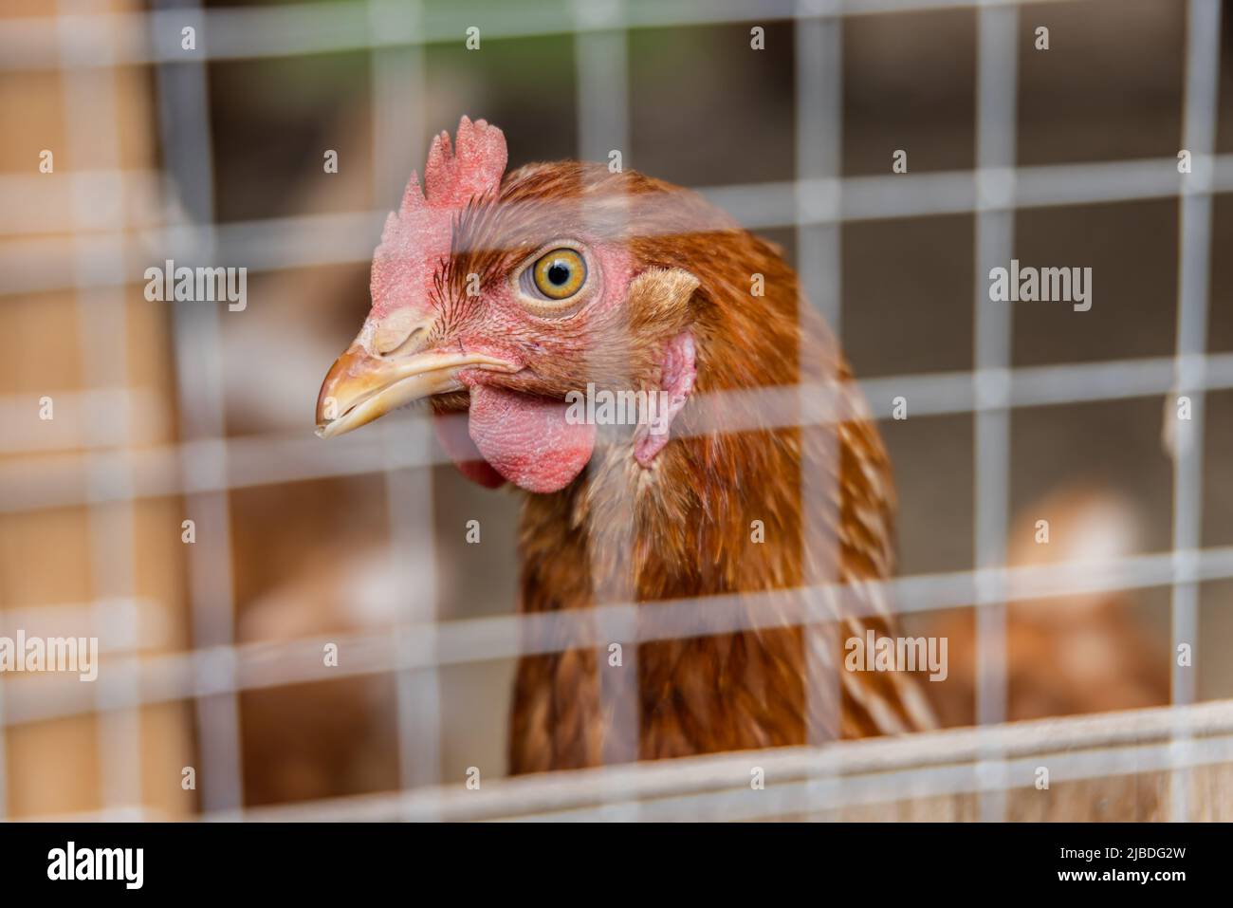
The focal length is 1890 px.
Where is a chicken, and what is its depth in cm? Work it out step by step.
Location: (633, 488)
Opposite edges: (440, 137), (825, 739)
Size in pixels = √((825 − 440)² + (739 − 137)²) = 715 px
Actual size ≈ 14.6 cm
Distance from the camera = focal length × actual size ÷ size in pixels = 1890 × 14.6 ÷ 715 = 38.6 cm
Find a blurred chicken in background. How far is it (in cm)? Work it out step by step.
Location: (1072, 624)
Opposite edges: (1032, 718), (1113, 491)
Size in pixels = √((1113 − 1032)² + (718 − 491)²) = 241 px
Actual size ≈ 6.9 cm
Distance from the camera = focal length × actual size ÷ size in pixels = 1890 × 6.9 ÷ 241 = 54.1 cm
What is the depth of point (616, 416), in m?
0.381
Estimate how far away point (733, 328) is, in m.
0.381
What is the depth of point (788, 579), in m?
0.398
